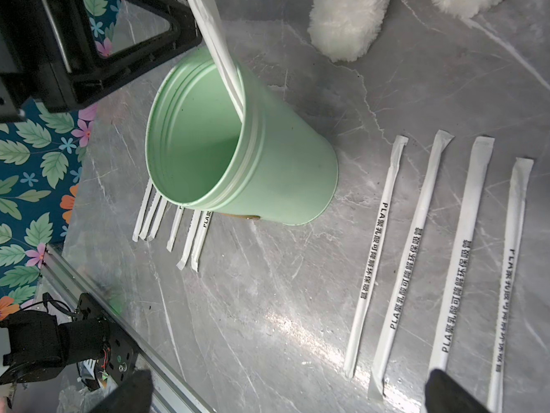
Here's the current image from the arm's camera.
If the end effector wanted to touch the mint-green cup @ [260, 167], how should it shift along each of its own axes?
1.4 centimetres to the left, 3.7 centimetres up, 12.5 centimetres forward
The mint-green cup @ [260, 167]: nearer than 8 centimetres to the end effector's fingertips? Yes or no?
no
